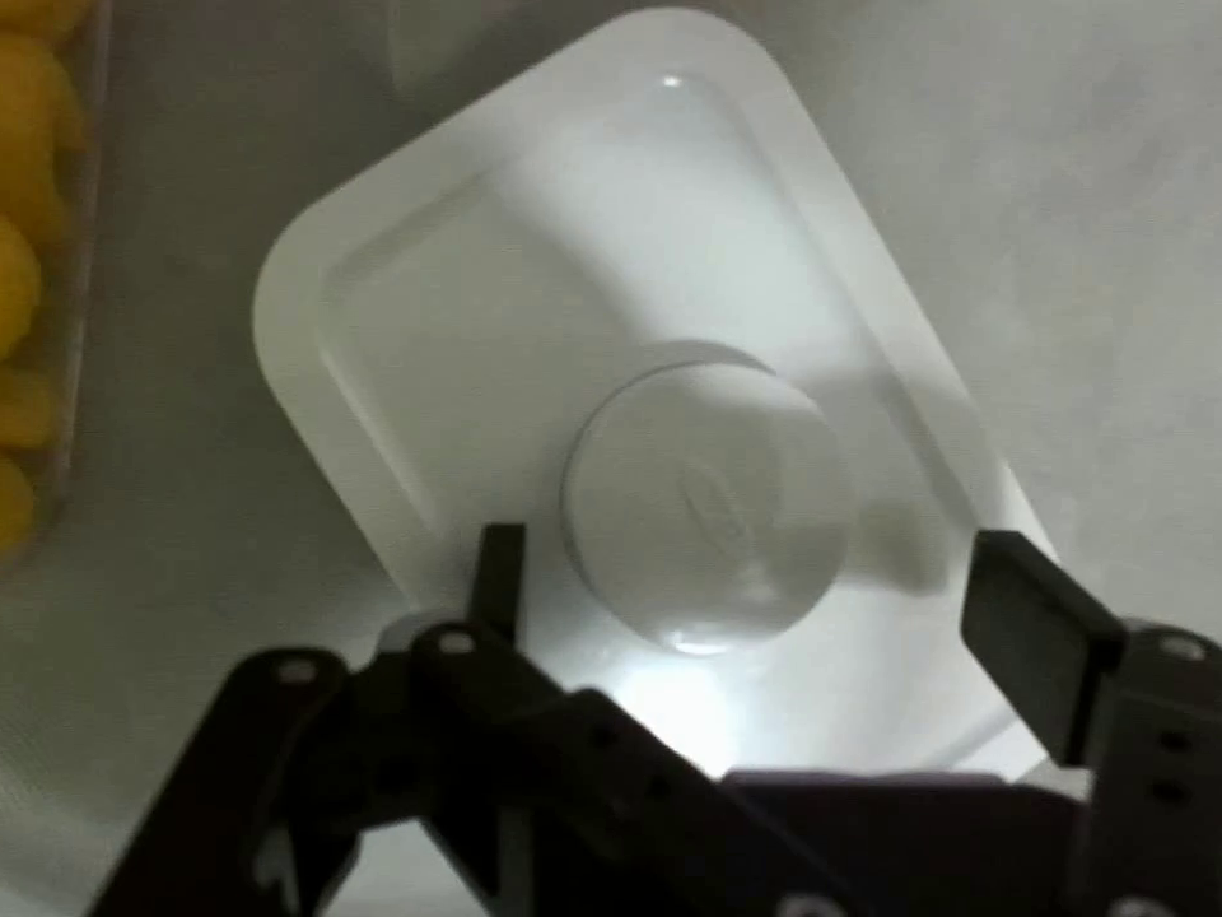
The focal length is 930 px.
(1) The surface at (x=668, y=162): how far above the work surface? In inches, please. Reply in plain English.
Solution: The surface at (x=668, y=162) is 1.5 inches above the work surface.
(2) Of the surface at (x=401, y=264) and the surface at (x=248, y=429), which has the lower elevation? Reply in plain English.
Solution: Of the surface at (x=401, y=264) and the surface at (x=248, y=429), the surface at (x=248, y=429) is lower.
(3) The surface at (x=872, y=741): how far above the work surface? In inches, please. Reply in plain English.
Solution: Measured up from the work surface, the surface at (x=872, y=741) is at 1.2 inches.
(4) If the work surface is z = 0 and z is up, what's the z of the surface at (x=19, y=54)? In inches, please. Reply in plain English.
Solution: The surface at (x=19, y=54) is 1.2 inches above the work surface.
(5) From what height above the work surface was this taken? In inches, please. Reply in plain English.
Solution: The lens's height over the work surface is 7.8 inches.
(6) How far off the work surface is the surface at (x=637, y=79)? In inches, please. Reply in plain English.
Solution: Measured up from the work surface, the surface at (x=637, y=79) is at 1.6 inches.
